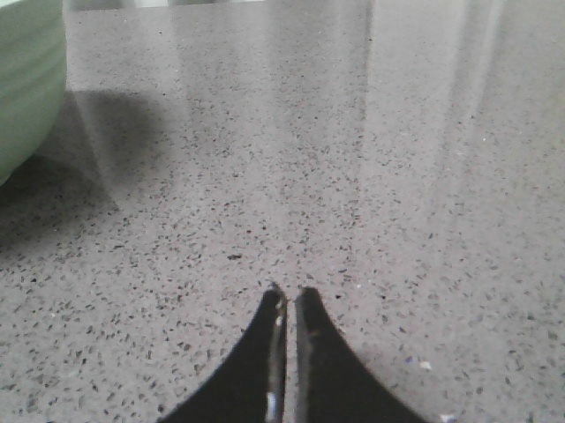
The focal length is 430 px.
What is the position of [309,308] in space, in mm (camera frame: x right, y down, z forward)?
(5, 24, 99)

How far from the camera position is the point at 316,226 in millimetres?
204

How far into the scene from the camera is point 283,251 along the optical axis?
0.192 metres

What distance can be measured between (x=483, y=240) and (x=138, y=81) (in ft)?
0.977

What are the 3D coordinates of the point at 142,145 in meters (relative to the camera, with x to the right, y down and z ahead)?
(-0.091, -0.036, 0.275)

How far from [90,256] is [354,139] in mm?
164

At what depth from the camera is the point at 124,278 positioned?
182mm

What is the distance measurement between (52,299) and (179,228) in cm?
6.0

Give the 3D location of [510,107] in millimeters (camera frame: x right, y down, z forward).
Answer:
(153, -64, 296)

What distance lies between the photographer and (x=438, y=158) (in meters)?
0.249

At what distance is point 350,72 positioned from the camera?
1.195ft

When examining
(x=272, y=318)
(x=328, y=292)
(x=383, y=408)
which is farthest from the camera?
(x=328, y=292)

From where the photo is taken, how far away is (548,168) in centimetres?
23.5

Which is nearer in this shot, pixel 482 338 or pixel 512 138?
pixel 482 338

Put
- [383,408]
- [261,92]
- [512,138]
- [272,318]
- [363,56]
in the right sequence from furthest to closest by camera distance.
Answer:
1. [363,56]
2. [261,92]
3. [512,138]
4. [272,318]
5. [383,408]

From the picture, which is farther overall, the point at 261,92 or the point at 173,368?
the point at 261,92

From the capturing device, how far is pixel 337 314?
16.3cm

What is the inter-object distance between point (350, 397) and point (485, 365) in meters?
0.097

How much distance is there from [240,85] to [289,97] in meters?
0.050

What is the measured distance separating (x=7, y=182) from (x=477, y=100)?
12.03 inches

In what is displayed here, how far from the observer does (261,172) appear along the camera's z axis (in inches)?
9.63

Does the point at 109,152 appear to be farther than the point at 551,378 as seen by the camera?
Yes

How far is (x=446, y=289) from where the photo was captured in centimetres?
17.0
